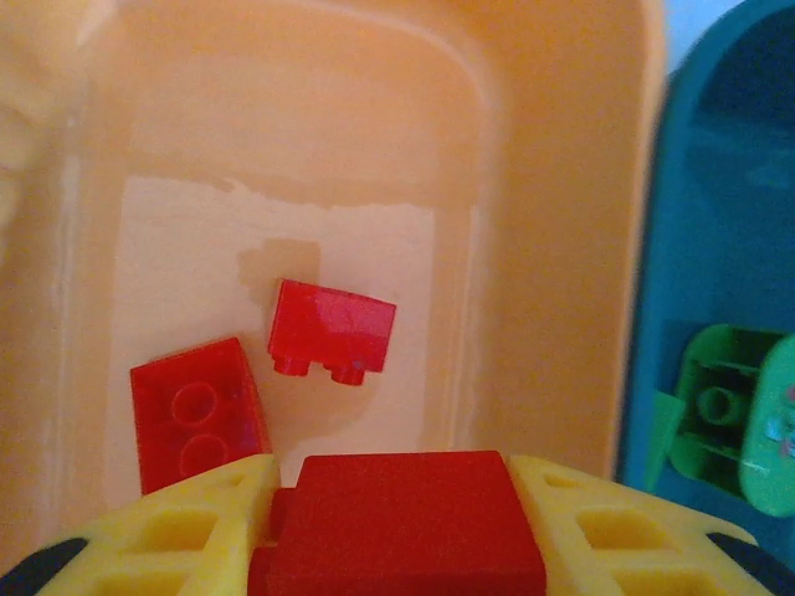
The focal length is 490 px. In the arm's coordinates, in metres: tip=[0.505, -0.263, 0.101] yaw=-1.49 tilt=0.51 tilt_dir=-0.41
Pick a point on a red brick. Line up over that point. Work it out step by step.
Red brick: pixel (410, 514)
Going straight down, the gripper lands at: (394, 484)
Offset right in the picture ≈ -0.003 m
Offset up in the picture ≈ 0.003 m
Picture right, in the arm's axes = (cos(yaw), sin(yaw)) = (cos(-1.49), sin(-1.49)) = (0.081, -0.997)
Picture up, in the arm's axes = (-sin(yaw), cos(yaw)) = (0.997, 0.081)
Move = offset right * picture right + offset up * picture up = -0.003 * (0.081, -0.997) + 0.003 * (0.997, 0.081) = (0.003, 0.003) m
Goal = tip + move = (0.505, -0.263) + (0.003, 0.003) = (0.508, -0.260) m
Length of the move = sqrt(0.003^2 + 0.003^2) = 0.004 m
Lined up before the move (within 0.02 m)? 0.004 < 0.02, so yes
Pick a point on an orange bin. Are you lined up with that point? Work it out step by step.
Orange bin: pixel (559, 248)
Going straight down, the gripper lands at: (394, 484)
Offset right in the picture ≈ 0.057 m
Offset up in the picture ≈ 0.049 m
Picture right, in the arm's axes = (cos(yaw), sin(yaw)) = (cos(-1.49), sin(-1.49)) = (0.081, -0.997)
Picture up, in the arm's axes = (-sin(yaw), cos(yaw)) = (0.997, 0.081)
Move = offset right * picture right + offset up * picture up = 0.057 * (0.081, -0.997) + 0.049 * (0.997, 0.081) = (0.053, -0.053) m
Goal = tip + move = (0.505, -0.263) + (0.053, -0.053) = (0.558, -0.316) m
Length of the move = sqrt(0.053^2 + (-0.053)^2) = 0.075 m
Lined up (within 0.02 m)? 0.075 >= 0.02, so no
